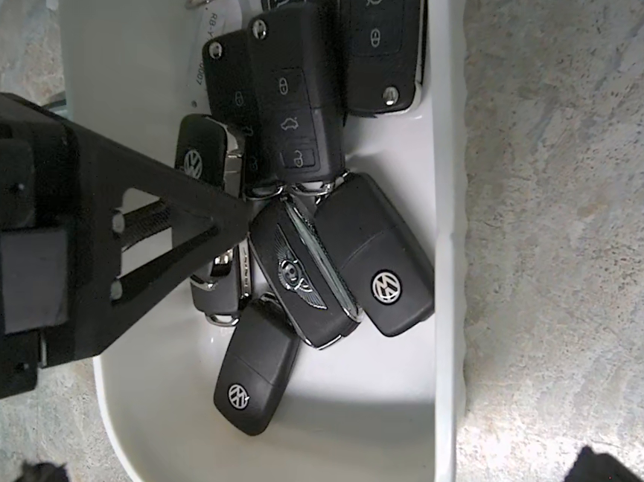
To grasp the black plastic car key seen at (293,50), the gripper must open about 36 mm.
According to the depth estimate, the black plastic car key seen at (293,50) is 205 mm from the camera.
